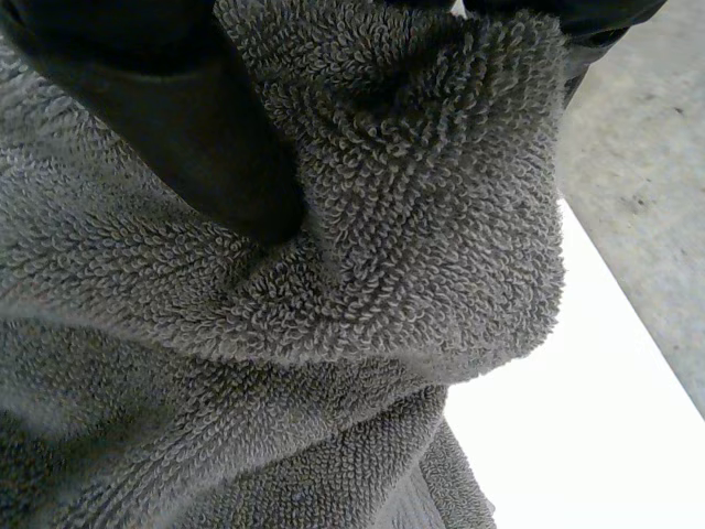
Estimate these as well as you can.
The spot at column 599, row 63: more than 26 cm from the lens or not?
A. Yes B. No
A.
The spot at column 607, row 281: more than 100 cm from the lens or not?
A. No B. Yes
A.
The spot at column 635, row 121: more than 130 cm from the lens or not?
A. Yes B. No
B.
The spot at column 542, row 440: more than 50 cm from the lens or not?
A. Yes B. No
B.
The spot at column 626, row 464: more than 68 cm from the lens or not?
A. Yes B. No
B.
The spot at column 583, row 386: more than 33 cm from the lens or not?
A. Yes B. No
A.
